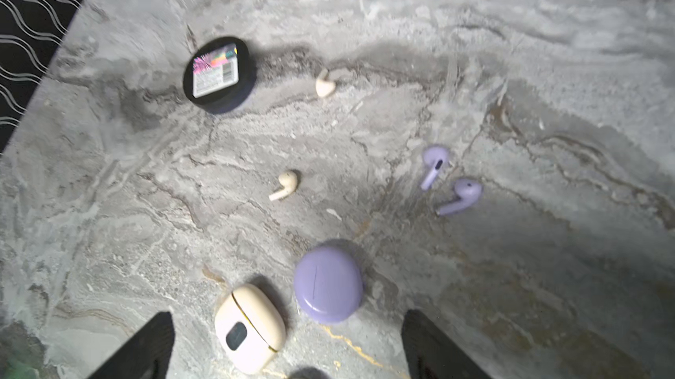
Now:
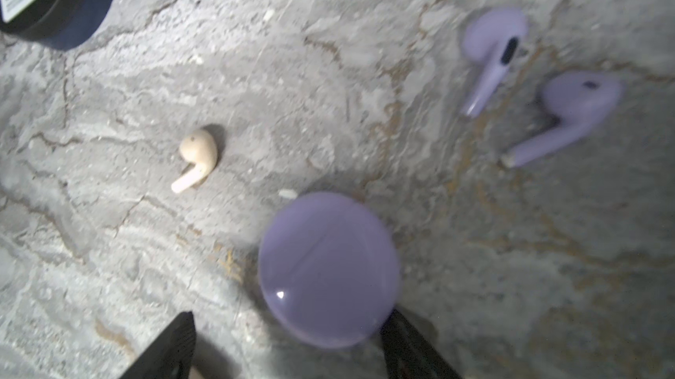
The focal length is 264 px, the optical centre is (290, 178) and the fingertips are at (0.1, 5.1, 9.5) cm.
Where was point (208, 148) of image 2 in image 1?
[294, 180]
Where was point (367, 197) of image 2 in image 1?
[372, 219]
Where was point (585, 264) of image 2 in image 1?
[467, 264]
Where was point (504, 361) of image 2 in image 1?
[428, 307]
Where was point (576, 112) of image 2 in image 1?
[465, 195]
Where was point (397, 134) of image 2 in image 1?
[389, 192]
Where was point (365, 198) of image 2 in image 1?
[371, 219]
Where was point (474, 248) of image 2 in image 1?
[420, 250]
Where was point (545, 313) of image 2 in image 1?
[448, 285]
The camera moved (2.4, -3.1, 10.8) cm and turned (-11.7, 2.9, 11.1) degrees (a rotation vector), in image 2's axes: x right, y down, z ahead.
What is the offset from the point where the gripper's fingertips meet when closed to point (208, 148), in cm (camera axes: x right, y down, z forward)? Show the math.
In image 1: (294, 180)
Lens distortion: small
Corrected for the turn = (294, 180) rotated by (11.7, -2.9, -11.1) degrees = (276, 126)
Parallax in x = 276 - 208 = 68 px
Pixels from centre = 276 - 290 = -14 px
Depth = (focal length * move right - pixels from centre * move ahead) / parallax = (264 * 2.4 - (-14) * 10.8) / 68 = (633.6 - (-151.2)) / 68 = 784.8 / 68 = 11.5 cm
Right of the camera = (x - centre x) * depth / focal length = (208 - 290) * 11.5 / 264 = -3.6 cm
Down from the camera = (y - centre y) * depth / focal length = (148 - 178) * 11.5 / 264 = -1.3 cm
From the fingertips = (right, down, depth) - fingertips = (-3.6, -1.3, 11.5) - (0.1, 5.1, 9.5) = (-3.7, -6.4, 2.0) cm
Between the fingers? no
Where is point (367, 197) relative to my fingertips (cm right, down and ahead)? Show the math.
In image 1: (372, 219)
Lens distortion: small
Corrected for the turn = (372, 219) rotated by (11.7, -2.9, -11.1) degrees = (358, 150)
Parallax in y = 150 - 197 = -47 px
Pixels from centre = 150 - 178 = -28 px
Depth = (focal length * move down - pixels from centre * move ahead) / parallax = (264 * (-3.1) - (-28) * 10.8) / (-47) = (-818.4 - (-302.4)) / (-47) = -516 / (-47) = 11.0 cm
Right of the camera = (x - centre x) * depth / focal length = (367 - 290) * 11.0 / 264 = 3.2 cm
Down from the camera = (y - centre y) * depth / focal length = (197 - 178) * 11.0 / 264 = 0.8 cm
From the fingertips = (right, down, depth) - fingertips = (3.2, 0.8, 11.0) - (0.1, 5.1, 9.5) = (3.1, -4.3, 1.5) cm
Between the fingers? no
